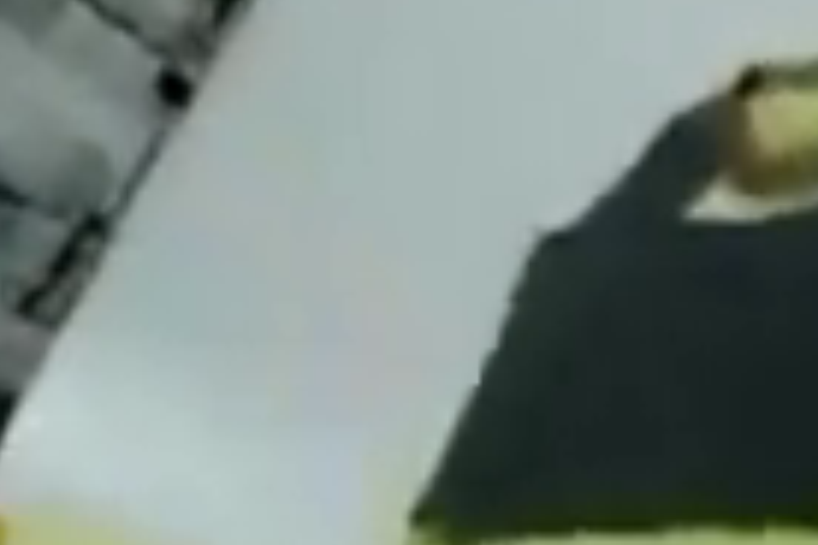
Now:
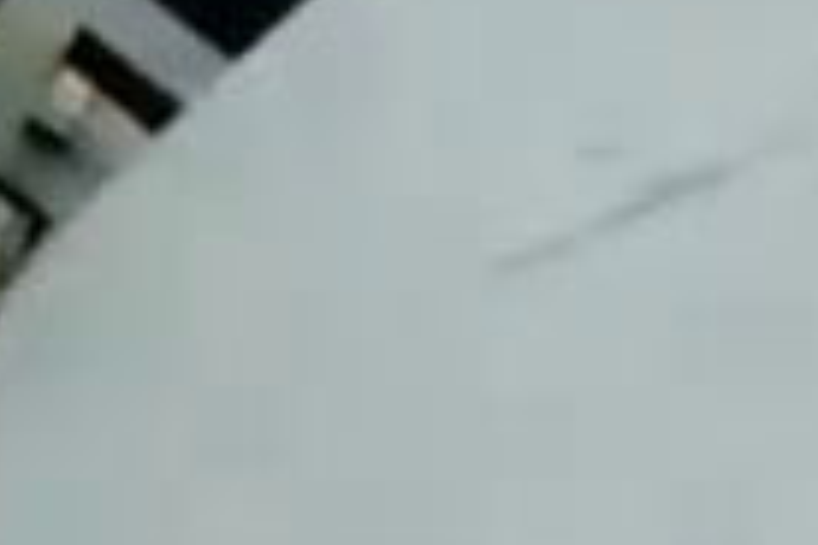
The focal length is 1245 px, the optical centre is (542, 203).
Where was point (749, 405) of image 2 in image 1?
out of view
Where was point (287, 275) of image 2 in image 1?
out of view
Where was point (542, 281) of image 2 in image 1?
out of view
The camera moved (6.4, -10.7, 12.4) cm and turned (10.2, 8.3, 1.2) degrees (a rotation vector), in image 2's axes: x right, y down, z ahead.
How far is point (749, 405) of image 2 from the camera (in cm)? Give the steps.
Same point in image 1: out of view, so can't triangulate
Estimated depth ≈ 33.5 cm
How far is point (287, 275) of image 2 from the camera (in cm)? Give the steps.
Same point in image 1: out of view, so can't triangulate
Estimated depth ≈ 74.5 cm
